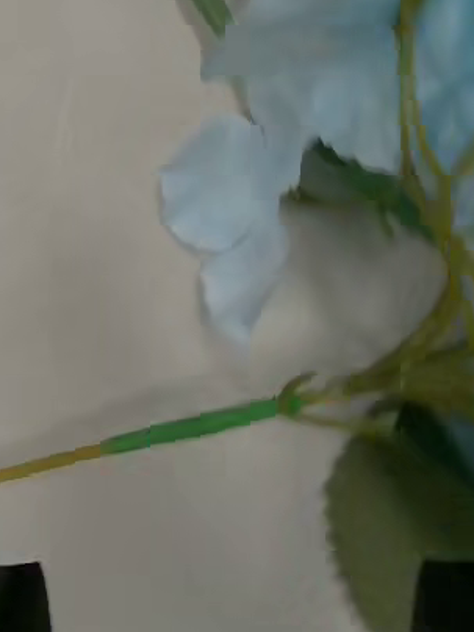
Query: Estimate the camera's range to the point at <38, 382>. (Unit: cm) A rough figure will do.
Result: 17 cm
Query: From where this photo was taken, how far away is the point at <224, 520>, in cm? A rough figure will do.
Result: 17 cm
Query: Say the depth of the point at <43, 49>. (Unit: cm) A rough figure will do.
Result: 14 cm
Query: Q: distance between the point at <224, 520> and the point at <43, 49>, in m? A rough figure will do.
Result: 0.13 m
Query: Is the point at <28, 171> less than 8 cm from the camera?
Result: no
